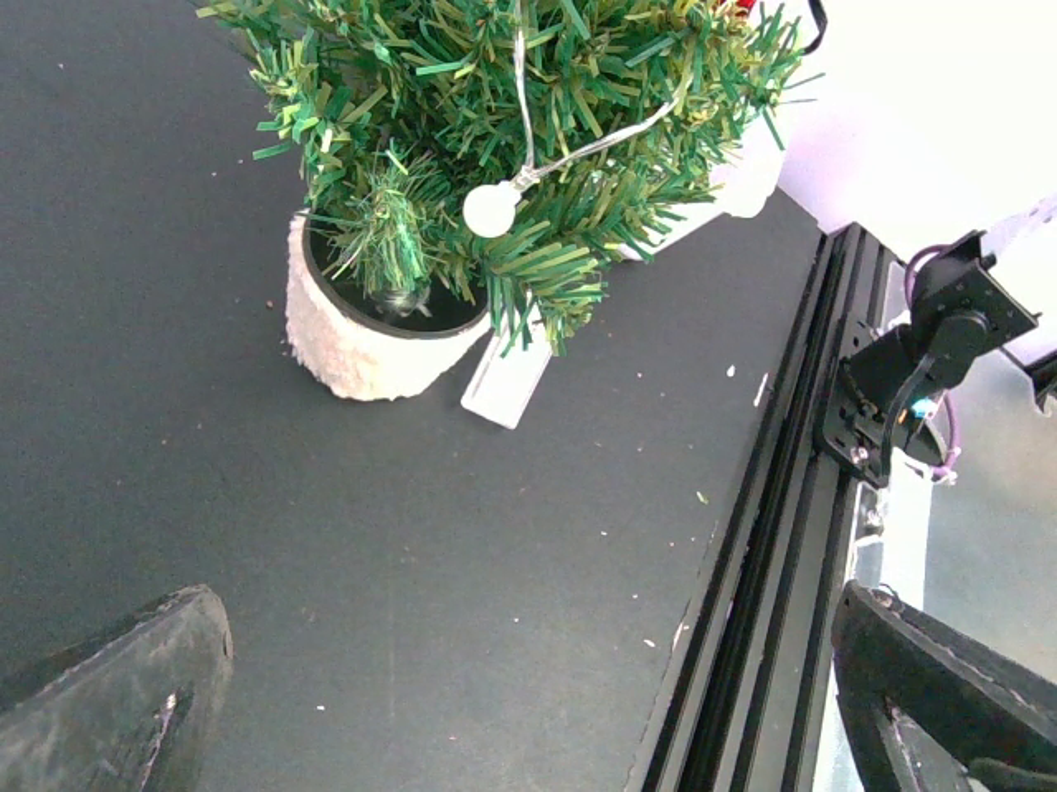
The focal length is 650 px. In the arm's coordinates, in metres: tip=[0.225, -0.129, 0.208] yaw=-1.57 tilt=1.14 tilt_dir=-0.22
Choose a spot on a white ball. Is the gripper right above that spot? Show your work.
White ball: pixel (489, 207)
Going straight down, the gripper lands at: (302, 778)
Error right in the image ≈ -0.003 m
Error up in the image ≈ 0.131 m
Image right, in the arm's axes = (cos(yaw), sin(yaw)) = (cos(-1.57), sin(-1.57)) = (0.001, -1.000)
Image up, in the arm's axes = (-sin(yaw), cos(yaw)) = (1.000, 0.001)
Move = error right × image right + error up × image up = -0.003 × (0.001, -1.000) + 0.131 × (1.000, 0.001) = (0.131, 0.003) m
New position = tip + move = (0.225, -0.129) + (0.131, 0.003) = (0.356, -0.126) m
Length of the move = √(0.131² + 0.003²) = 0.131 m
Lined up (within 0.02 m)? 0.131 ≥ 0.02, so no
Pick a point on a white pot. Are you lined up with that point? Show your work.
White pot: pixel (365, 358)
Going straight down, the gripper lands at: (302, 778)
Error right in the image ≈ -0.014 m (measured parallel to the ground, though from here the point appears right of the landing spot)
Error up in the image ≈ 0.165 m
Image right, in the arm's axes = (cos(yaw), sin(yaw)) = (cos(-1.57), sin(-1.57)) = (0.001, -1.000)
Image up, in the arm's axes = (-sin(yaw), cos(yaw)) = (1.000, 0.001)
Move = error right × image right + error up × image up = -0.014 × (0.001, -1.000) + 0.165 × (1.000, 0.001) = (0.165, 0.014) m
New position = tip + move = (0.225, -0.129) + (0.165, 0.014) = (0.390, -0.115) m
Length of the move = √(0.165² + 0.014²) = 0.166 m
Lined up (within 0.02 m)? 0.166 ≥ 0.02, so no
